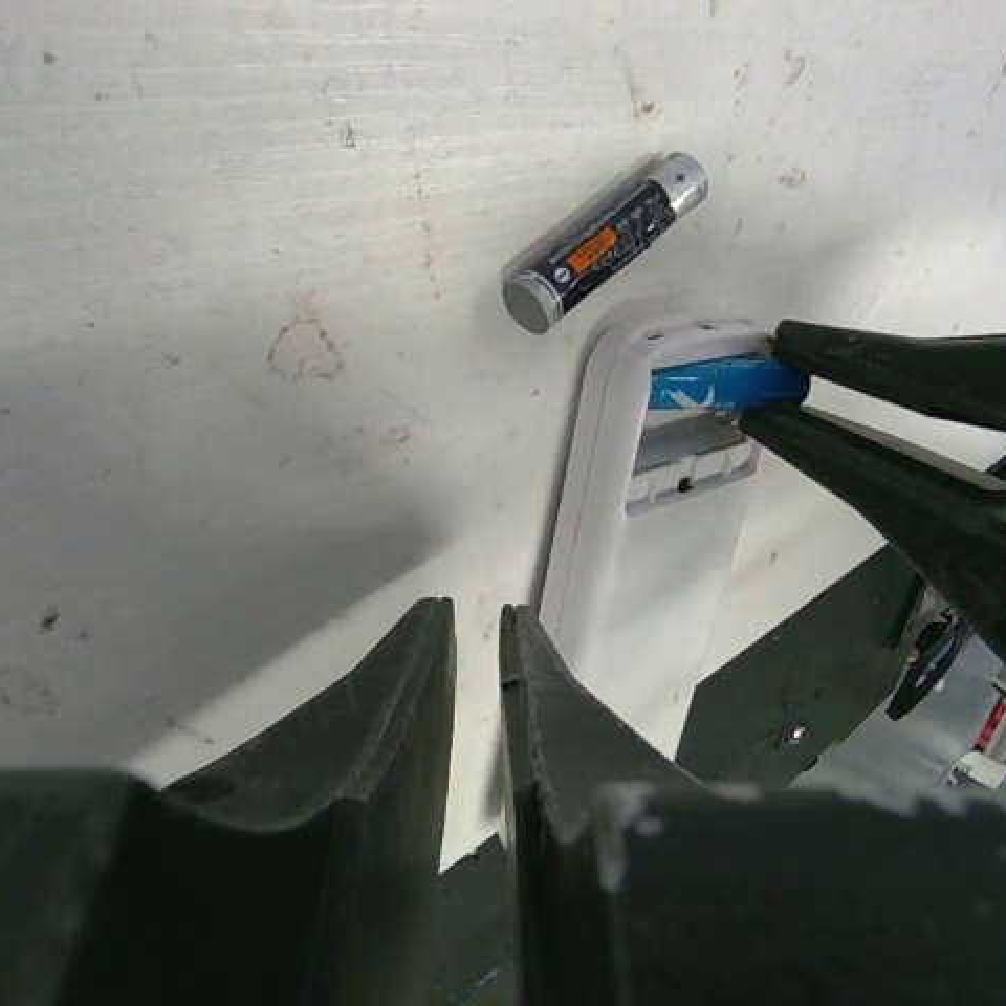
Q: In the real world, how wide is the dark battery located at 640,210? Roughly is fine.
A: 1 centimetre
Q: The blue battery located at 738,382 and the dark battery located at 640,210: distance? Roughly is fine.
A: 5 centimetres
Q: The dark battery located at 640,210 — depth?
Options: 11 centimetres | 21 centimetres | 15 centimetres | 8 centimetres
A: 15 centimetres
